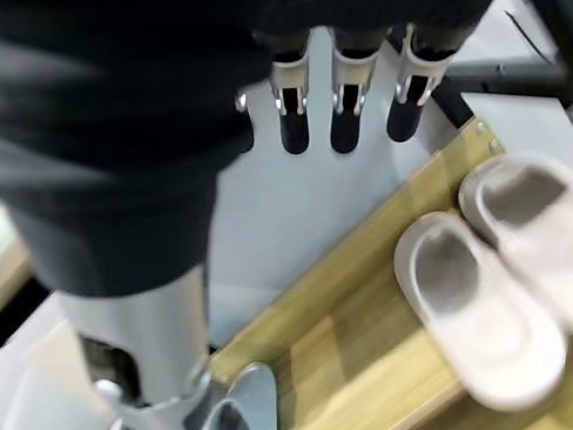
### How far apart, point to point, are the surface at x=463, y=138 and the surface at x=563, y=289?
230 mm

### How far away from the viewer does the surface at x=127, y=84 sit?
47 mm

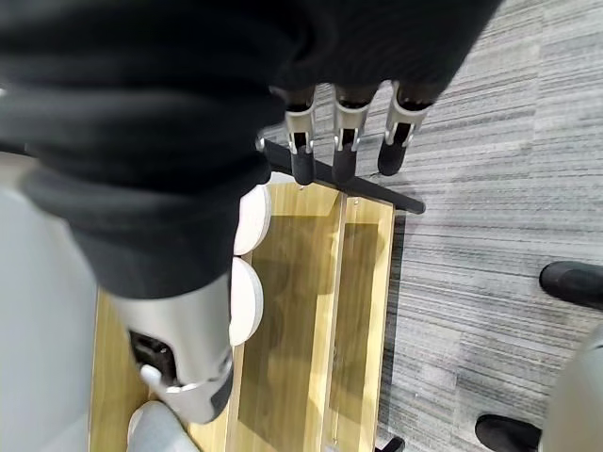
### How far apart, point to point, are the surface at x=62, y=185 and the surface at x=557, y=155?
687 mm

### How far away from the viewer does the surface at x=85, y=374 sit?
419 mm

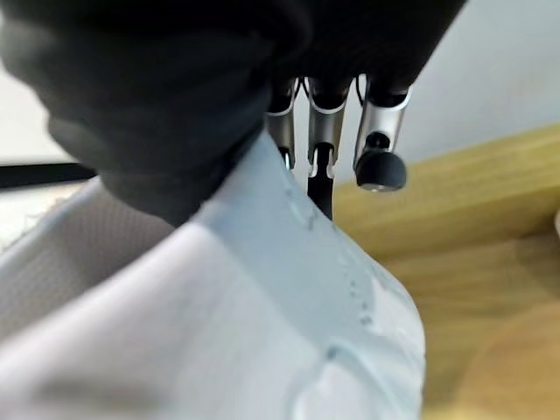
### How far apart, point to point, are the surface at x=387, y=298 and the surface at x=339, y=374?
40 mm

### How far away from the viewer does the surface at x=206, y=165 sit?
60 mm

